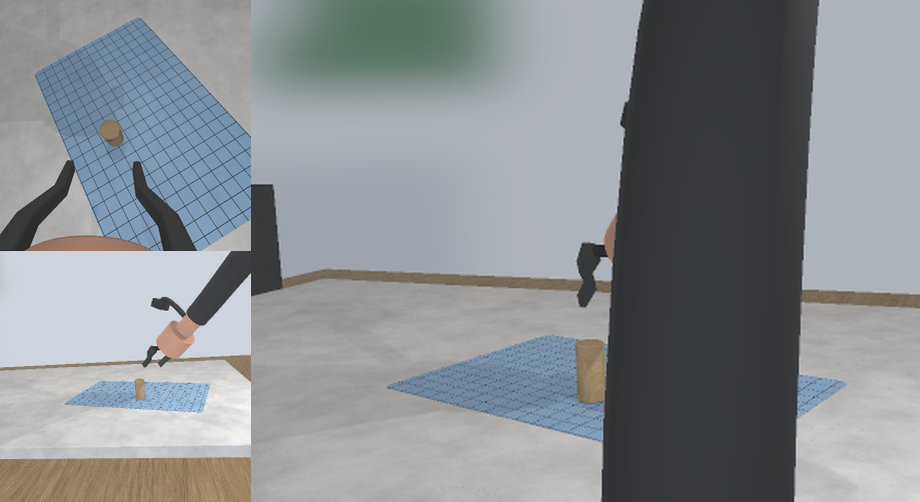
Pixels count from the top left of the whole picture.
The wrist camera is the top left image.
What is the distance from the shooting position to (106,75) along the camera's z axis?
309 millimetres

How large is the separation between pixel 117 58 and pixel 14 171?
11.64 inches

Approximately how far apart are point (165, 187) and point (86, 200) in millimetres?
125

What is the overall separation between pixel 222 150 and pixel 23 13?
566 millimetres

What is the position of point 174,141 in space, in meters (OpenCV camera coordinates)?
(0.080, 0.027, 0.260)

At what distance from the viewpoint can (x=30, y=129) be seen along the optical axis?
0.940 ft

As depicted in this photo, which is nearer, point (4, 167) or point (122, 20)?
point (4, 167)

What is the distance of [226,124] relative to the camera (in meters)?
0.262

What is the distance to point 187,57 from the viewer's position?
30.7 cm

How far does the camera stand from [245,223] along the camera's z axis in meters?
0.221

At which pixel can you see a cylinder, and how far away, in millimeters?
(111,133), 210 millimeters

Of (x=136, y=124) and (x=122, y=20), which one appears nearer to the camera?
(x=136, y=124)

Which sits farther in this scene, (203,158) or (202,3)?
(202,3)

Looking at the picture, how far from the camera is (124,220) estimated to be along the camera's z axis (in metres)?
0.230

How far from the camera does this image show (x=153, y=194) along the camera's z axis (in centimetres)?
11.6

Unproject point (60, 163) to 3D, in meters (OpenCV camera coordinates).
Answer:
(-0.114, 0.066, 0.263)

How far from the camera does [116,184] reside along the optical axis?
0.246 m

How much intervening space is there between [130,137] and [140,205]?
0.106 m
